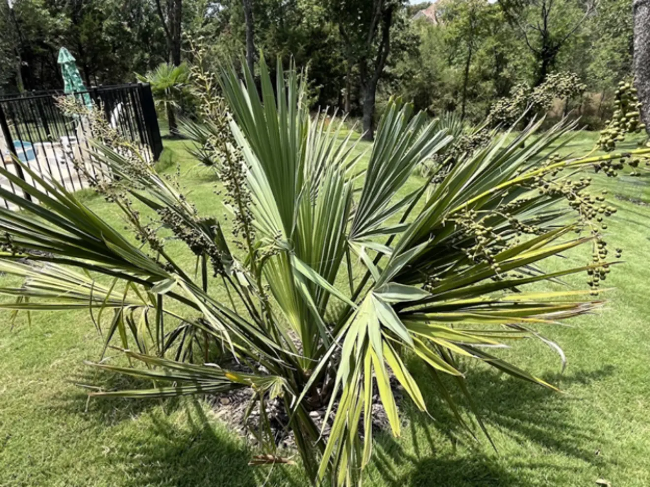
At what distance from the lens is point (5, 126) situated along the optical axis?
4.54 meters

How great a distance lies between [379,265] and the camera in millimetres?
3564

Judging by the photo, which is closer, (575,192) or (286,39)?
(575,192)

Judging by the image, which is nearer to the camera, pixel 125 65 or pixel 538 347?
pixel 538 347

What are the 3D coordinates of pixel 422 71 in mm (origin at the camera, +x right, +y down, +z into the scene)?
(5912, -10409, 23484)

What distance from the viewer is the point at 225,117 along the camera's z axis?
3.86 ft

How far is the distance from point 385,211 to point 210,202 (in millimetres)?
4464

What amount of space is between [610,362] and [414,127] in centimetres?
239

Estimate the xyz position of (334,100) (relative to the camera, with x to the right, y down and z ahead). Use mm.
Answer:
(612, -9144, 24734)

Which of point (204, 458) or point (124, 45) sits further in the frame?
point (124, 45)

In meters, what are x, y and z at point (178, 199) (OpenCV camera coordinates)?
(-0.64, -0.19, 1.69)

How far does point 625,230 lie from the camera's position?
634 cm

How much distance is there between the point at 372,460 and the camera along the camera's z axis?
1.91 m

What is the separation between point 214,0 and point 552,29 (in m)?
20.0

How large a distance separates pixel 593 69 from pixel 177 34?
20523 mm

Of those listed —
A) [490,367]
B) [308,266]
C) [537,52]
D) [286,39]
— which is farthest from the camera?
[286,39]

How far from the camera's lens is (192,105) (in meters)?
13.2

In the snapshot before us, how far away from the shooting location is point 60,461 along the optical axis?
5.97 ft

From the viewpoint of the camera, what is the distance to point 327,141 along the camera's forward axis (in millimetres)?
2279

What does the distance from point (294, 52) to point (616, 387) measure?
69.6 ft

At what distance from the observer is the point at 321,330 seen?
1.51 meters

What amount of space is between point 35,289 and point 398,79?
23721 millimetres

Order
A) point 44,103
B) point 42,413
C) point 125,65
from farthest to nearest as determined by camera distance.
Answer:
point 125,65, point 44,103, point 42,413
